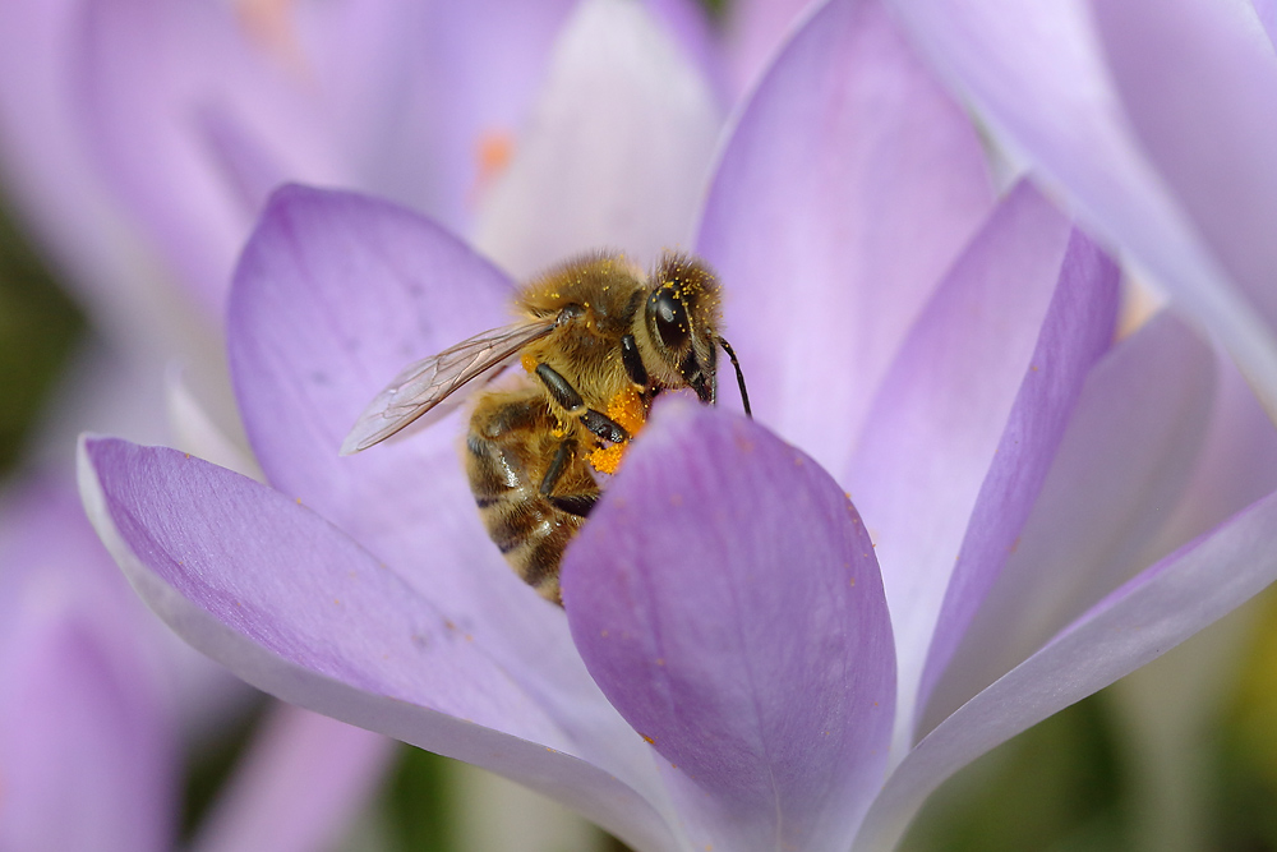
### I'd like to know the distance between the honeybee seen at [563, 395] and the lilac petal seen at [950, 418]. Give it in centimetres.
It comes to 1.5 centimetres.

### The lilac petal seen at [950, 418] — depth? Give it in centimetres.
8.6 centimetres, roughly.

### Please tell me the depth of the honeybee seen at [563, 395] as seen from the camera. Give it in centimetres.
Roughly 8.3 centimetres.

